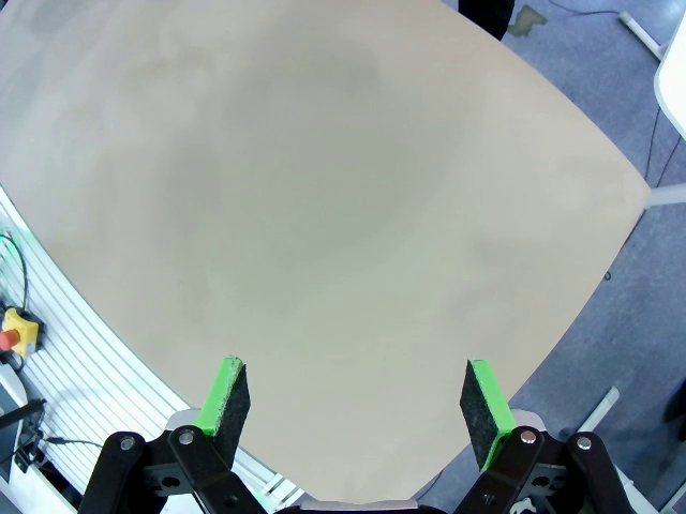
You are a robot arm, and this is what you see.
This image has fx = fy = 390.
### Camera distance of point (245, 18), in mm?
421 millimeters

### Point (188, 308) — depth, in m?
0.447 meters

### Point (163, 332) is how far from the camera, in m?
0.452 meters

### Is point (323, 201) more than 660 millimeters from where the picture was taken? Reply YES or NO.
NO

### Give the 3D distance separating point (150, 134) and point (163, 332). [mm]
255 millimeters

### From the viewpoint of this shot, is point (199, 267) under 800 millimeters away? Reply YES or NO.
YES

